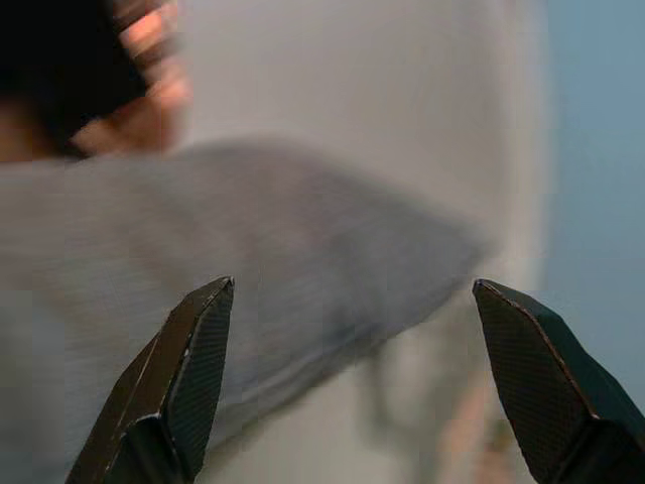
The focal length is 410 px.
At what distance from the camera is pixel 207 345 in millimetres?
88

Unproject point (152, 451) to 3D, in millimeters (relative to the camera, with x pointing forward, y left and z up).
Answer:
(69, 29, -36)

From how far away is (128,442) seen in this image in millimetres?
67

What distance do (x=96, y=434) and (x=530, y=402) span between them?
8.2 centimetres

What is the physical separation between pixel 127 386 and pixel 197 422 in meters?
0.016

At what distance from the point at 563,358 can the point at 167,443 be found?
7.3 centimetres

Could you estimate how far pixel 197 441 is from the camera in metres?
0.080

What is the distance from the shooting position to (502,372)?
3.91 inches

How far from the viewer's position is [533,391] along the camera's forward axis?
0.275 ft

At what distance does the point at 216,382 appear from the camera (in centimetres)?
9.3

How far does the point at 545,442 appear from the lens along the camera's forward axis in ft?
0.262

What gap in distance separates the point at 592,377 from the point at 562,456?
15mm

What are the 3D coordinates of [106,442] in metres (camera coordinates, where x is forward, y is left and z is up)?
(0.065, 0.034, -0.032)

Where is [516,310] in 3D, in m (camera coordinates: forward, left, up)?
(0.094, -0.044, -0.017)

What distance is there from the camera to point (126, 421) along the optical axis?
68mm

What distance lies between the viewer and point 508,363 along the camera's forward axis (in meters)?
0.096
